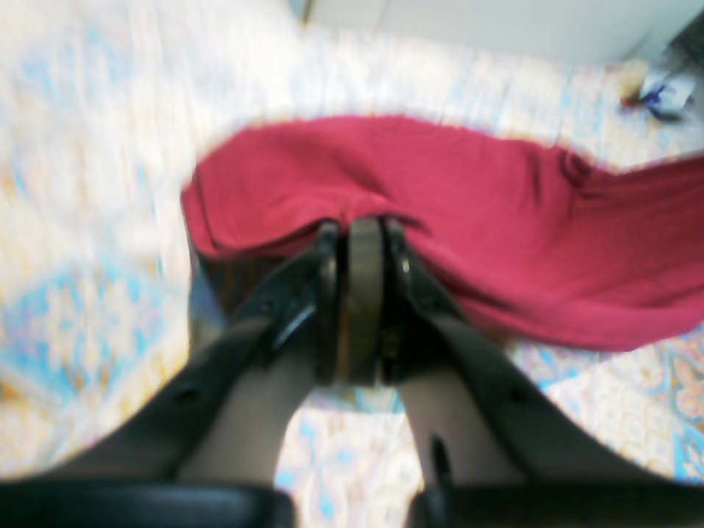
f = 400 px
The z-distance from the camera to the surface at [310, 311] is 9.2 cm.
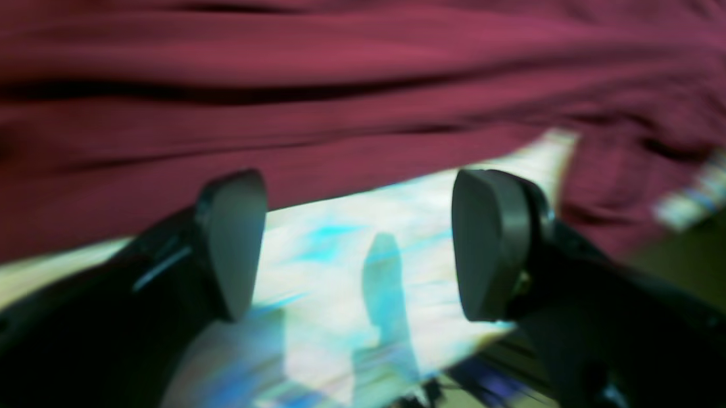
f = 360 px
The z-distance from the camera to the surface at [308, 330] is 17.4 cm.
